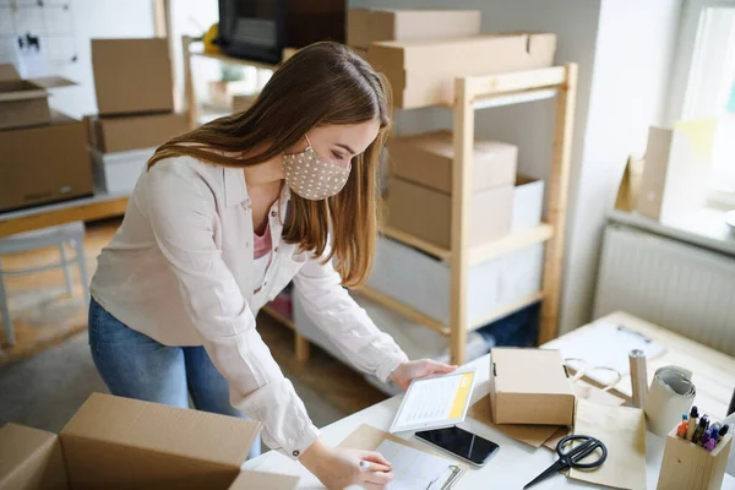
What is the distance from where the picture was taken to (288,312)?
2.74 metres

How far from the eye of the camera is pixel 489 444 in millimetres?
1159

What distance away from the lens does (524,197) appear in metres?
2.01

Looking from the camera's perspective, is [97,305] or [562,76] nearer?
[97,305]

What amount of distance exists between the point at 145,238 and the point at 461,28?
124 cm

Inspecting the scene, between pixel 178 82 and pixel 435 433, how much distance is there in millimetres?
3690

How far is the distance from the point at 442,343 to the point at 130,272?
3.62 feet

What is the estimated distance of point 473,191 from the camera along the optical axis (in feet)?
5.93

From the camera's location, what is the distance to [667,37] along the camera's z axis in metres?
2.01

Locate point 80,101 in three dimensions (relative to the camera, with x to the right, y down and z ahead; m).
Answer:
(-1.79, -0.90, 4.09)

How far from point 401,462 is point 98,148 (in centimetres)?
204

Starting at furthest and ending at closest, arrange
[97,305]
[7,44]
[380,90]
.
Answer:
1. [7,44]
2. [97,305]
3. [380,90]

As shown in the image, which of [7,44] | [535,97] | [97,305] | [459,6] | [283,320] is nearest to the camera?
[97,305]

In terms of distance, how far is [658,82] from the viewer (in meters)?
2.05

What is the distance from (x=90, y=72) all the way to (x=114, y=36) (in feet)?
0.93

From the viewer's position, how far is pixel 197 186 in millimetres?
1067

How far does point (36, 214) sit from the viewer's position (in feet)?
7.68

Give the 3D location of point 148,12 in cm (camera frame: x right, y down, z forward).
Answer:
(-141, -149, 422)

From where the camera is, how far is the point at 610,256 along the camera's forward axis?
209 centimetres

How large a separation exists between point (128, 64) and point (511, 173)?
1.57 m

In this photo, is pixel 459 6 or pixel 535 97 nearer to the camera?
pixel 535 97

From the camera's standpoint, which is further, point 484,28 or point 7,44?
point 7,44

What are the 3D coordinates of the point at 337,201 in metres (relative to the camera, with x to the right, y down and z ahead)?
(-0.06, -0.09, 1.32)
